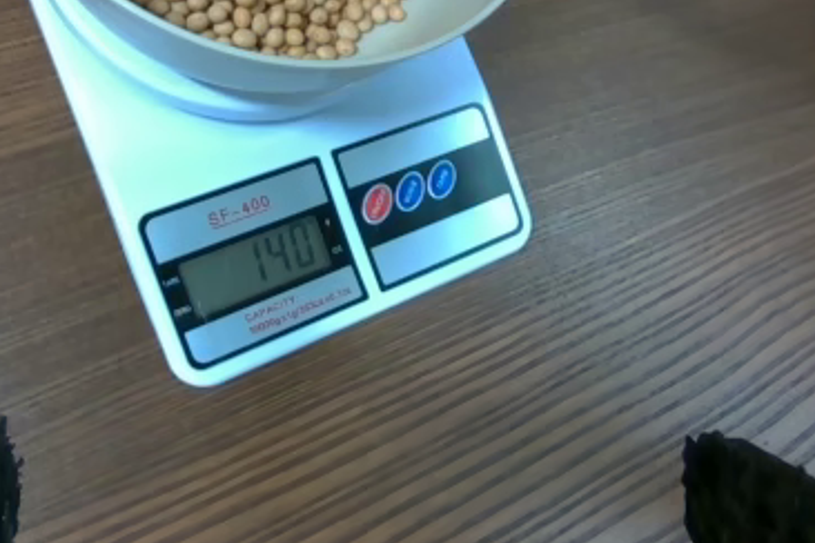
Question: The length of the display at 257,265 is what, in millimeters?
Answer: 51 millimeters

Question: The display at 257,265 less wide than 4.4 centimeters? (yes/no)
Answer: Yes

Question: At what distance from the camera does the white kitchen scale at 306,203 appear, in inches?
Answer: 10.3 inches

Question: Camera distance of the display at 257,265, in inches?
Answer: 10.0 inches

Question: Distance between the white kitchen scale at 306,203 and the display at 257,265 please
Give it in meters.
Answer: 0.029 meters

